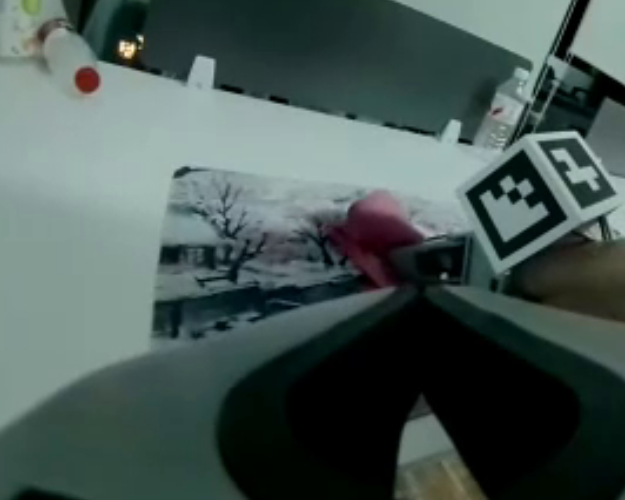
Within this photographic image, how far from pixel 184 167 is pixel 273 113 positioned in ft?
0.83

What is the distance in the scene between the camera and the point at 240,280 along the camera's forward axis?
0.31 meters

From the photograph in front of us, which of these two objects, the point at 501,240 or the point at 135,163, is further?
the point at 135,163

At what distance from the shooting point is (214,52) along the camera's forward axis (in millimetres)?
546

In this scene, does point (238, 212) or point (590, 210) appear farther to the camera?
point (238, 212)

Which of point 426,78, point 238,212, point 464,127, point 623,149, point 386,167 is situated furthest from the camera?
point 623,149

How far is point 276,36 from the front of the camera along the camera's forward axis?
537 millimetres

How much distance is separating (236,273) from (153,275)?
64 mm

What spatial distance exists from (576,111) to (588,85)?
0.42 m

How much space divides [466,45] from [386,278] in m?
0.55

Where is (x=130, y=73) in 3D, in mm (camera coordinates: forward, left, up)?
(554, 325, 269)

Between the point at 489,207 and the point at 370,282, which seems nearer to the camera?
the point at 489,207

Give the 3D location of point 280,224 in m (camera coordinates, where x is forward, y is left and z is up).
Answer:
(0.378, 0.032, 0.026)

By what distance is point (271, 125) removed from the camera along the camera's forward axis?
56.1 cm

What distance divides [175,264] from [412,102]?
56.4 cm

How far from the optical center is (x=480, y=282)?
0.22 meters

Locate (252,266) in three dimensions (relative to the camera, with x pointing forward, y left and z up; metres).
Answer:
(0.325, 0.051, -0.015)

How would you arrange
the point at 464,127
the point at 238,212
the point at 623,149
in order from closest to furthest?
1. the point at 238,212
2. the point at 464,127
3. the point at 623,149

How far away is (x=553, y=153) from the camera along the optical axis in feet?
0.58

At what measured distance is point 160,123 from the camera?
1.528 ft

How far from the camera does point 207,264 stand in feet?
1.03

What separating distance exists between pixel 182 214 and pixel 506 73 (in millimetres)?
716

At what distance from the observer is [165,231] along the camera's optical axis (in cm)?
32.8
